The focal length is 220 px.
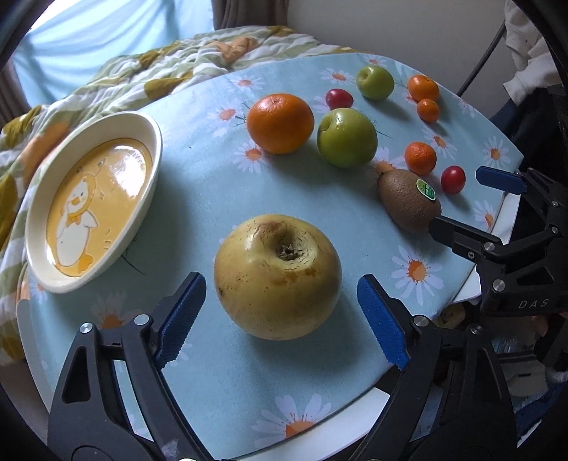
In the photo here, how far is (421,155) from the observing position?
0.588 feet

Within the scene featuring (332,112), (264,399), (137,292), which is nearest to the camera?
(264,399)

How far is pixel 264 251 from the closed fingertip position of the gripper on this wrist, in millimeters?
41

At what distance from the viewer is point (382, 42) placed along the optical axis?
636 millimetres

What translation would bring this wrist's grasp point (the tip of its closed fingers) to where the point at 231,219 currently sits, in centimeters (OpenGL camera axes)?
(-4.0, 3.3, -3.6)

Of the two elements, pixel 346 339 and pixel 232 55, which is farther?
pixel 232 55

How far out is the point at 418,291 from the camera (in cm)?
14.5

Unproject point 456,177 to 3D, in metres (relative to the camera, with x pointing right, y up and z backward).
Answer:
(0.183, 0.041, -0.173)

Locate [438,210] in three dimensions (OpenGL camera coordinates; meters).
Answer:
(0.126, 0.005, -0.144)

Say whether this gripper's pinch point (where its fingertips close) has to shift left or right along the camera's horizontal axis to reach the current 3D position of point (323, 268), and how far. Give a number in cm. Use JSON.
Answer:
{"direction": "right", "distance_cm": 1.9}

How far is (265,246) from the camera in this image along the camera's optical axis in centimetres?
9.7

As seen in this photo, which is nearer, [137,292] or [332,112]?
[137,292]

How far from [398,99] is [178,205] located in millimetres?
337

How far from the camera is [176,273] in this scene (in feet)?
0.47

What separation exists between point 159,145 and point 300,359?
19.2cm

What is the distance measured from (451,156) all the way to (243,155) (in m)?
0.27

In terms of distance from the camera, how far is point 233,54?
64.5cm

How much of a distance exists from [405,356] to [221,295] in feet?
0.28

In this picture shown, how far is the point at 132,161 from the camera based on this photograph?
180 mm

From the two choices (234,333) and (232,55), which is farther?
(232,55)

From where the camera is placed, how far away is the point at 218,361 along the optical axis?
0.12 m

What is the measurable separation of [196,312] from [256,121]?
0.481 feet

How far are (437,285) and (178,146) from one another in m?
0.28

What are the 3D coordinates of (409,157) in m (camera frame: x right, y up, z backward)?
(0.129, 0.061, -0.191)

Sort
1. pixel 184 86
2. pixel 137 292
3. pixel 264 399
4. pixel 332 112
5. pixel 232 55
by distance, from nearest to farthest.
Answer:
pixel 264 399 → pixel 137 292 → pixel 332 112 → pixel 184 86 → pixel 232 55

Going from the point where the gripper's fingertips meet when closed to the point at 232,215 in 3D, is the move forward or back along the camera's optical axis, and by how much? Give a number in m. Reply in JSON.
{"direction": "forward", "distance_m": 0.038}

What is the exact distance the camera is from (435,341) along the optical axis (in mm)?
55
